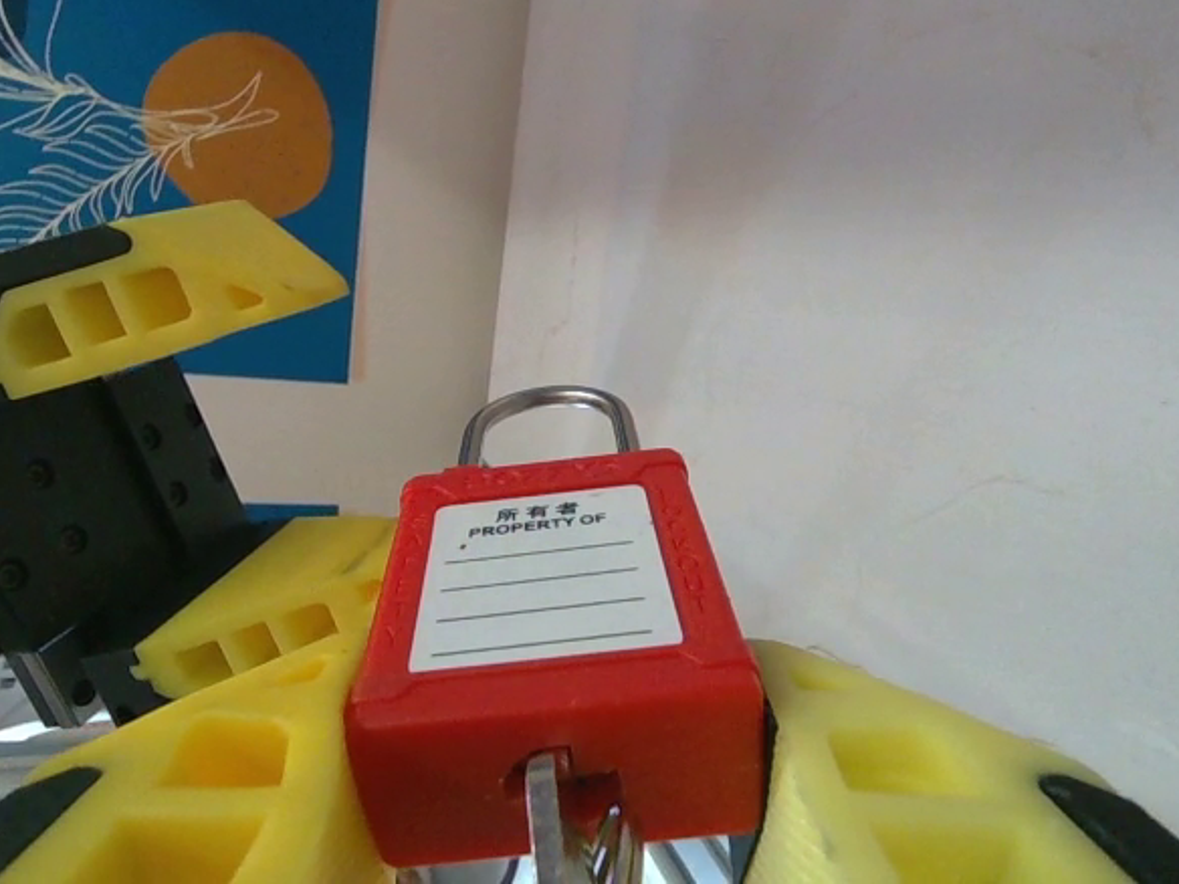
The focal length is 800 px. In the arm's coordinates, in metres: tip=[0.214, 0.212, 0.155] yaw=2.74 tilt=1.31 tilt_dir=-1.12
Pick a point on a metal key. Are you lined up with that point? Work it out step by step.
Metal key: at (548, 820)
Where the gripper would land, going straight down: right of the picture
Gap right in the picture: about 0.019 m, ignoring height (the point only appears left of the landing spot because of the viewpoint)
Gap up in the picture: about -0.009 m
Picture right, in the arm's axes = (cos(yaw), sin(yaw)) = (cos(2.74), sin(2.74)) = (-0.920, 0.391)
Picture up, in the arm's axes = (-sin(yaw), cos(yaw)) = (-0.391, -0.920)
Move = gap right * picture right + gap up * picture up = 0.019 * (-0.920, 0.391) + (-0.009) * (-0.391, -0.920) = (-0.014, 0.016) m
Target = tip + move = (0.214, 0.212) + (-0.014, 0.016) = (0.200, 0.228) m
Distance to move = sqrt((-0.014)^2 + 0.016^2) = 0.021 m
Lined up (within 0.02 m)? 0.021 >= 0.02, so no
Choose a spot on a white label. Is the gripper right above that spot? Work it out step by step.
White label: at (546, 582)
Where the gripper would land, going straight down: right of the picture
Gap right in the picture: about 0.011 m, ignoring height (the point only appears left of the landing spot because of the viewpoint)
Gap up in the picture: about 0.012 m
Picture right, in the arm's axes = (cos(yaw), sin(yaw)) = (cos(2.74), sin(2.74)) = (-0.920, 0.391)
Picture up, in the arm's axes = (-sin(yaw), cos(yaw)) = (-0.391, -0.920)
Move = gap right * picture right + gap up * picture up = 0.011 * (-0.920, 0.391) + 0.012 * (-0.391, -0.920) = (-0.015, -0.007) m
Target = tip + move = (0.214, 0.212) + (-0.015, -0.007) = (0.199, 0.205) m
Distance to move = sqrt((-0.015)^2 + (-0.007)^2) = 0.017 m
Lined up (within 0.02 m)? 0.017 < 0.02, so yes
